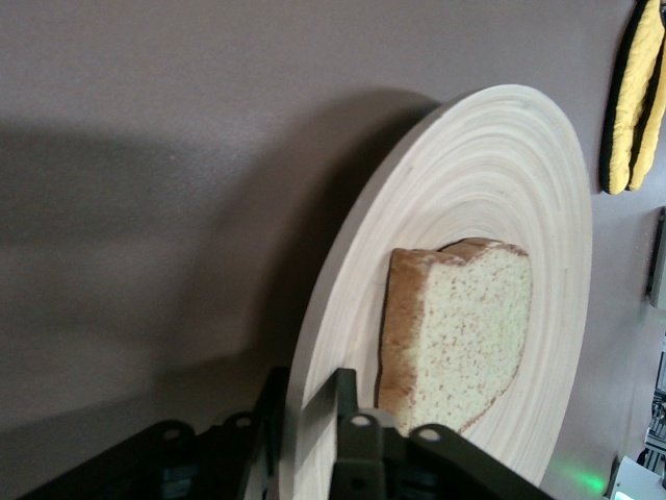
Prompt: I'd like the distance from the camera to the spot at [552, 177].
Response: 27.4 cm

Prompt: closest to cam between the bread at [457, 333] and the mitts at [632, 99]?
Response: the bread

Prompt: What is the depth value of the spot at [415, 24]?
Response: 20.7 cm

Prompt: Check whether the distance from the camera to the spot at [461, 229] exceeds 50 cm.
Response: no

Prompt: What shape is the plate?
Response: Round

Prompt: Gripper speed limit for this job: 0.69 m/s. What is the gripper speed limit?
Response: 0.69 m/s

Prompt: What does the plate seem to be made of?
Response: Wood or bamboo

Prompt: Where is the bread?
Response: The bread is on the plate.

